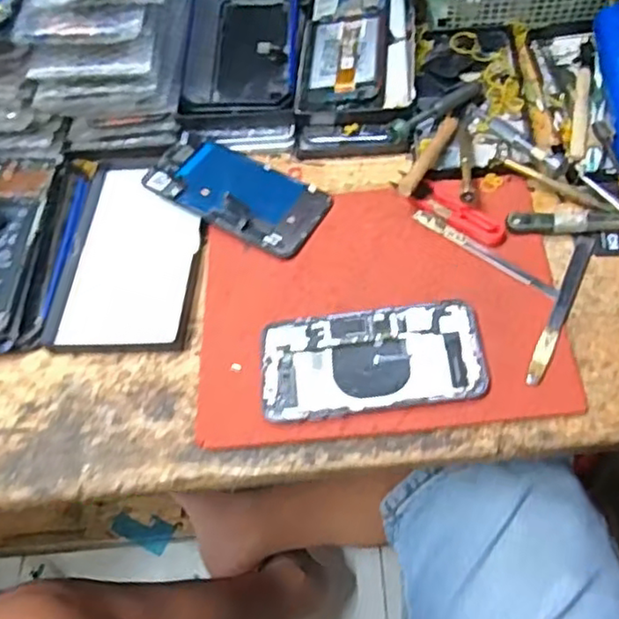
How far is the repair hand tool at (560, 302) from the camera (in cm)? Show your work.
Edge pixels: (588, 235), (531, 386)
Real size parallel to the image plane ~ 11.3 cm
Size in pixels = sqrt((588 - 531)**2 + (386 - 235)**2) = 161 px
Focal length ~ 650 px
Depth = focal length * real size / size in pixels = 650 * 11.3 / 161 = 45.6 cm
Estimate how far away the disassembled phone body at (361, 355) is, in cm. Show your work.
Edge pixels: (261, 376), (482, 347)
Real size parallel to the image plane ~ 15.4 cm
Size in pixels = sqrt((482 - 261)**2 + (376 - 347)**2) = 223 px
Depth = focal length * real size / size in pixels = 650 * 15.4 / 223 = 44.9 cm
